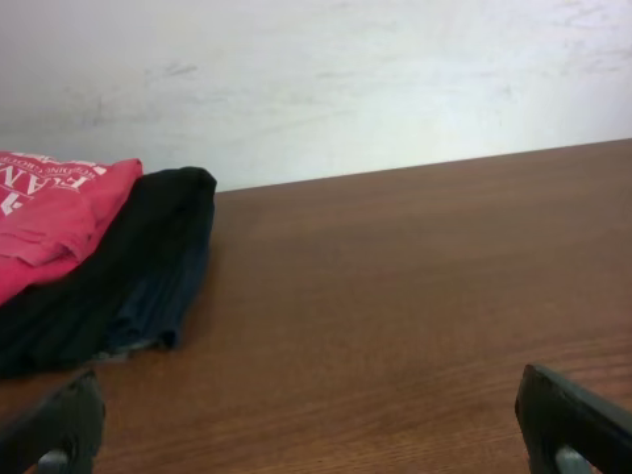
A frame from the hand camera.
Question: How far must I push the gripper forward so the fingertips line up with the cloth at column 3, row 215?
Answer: around 27.6 centimeters

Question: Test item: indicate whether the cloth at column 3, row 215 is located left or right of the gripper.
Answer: left

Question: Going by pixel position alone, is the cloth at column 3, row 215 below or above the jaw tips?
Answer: above

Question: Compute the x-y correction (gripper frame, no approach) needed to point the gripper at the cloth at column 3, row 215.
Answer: 27.7 centimeters to the left and 7.6 centimeters down

